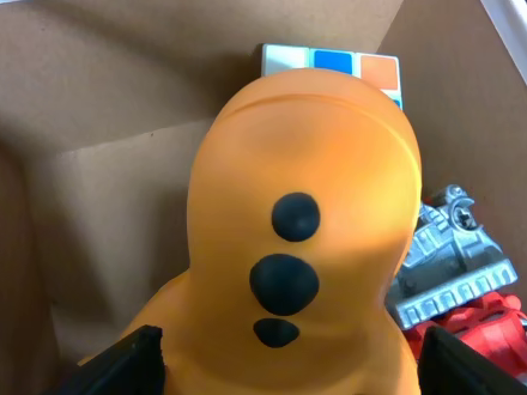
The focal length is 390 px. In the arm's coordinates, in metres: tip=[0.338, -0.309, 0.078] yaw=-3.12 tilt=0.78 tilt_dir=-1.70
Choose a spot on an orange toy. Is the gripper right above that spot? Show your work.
Orange toy: at (286, 353)
Going straight down, the gripper lands at: (281, 348)
Error right in the image ~ 0.001 m
Error up in the image ~ -0.001 m
Image right, in the arm's axes = (cos(yaw), sin(yaw)) = (cos(-3.12), sin(-3.12)) = (-1.000, -0.022)
Image up, in the arm's axes = (-sin(yaw), cos(yaw)) = (0.022, -1.000)
Move = error right * image right + error up * image up = 0.001 * (-1.000, -0.022) + (-0.001) * (0.022, -1.000) = (-0.001, 0.001) m
New position = tip + move = (0.338, -0.309) + (-0.001, 0.001) = (0.337, -0.308) m
Length of the move = sqrt((-0.001)**2 + 0.001**2) = 0.001 m
Lined up (within 0.02 m)? 0.001 < 0.02, so yes
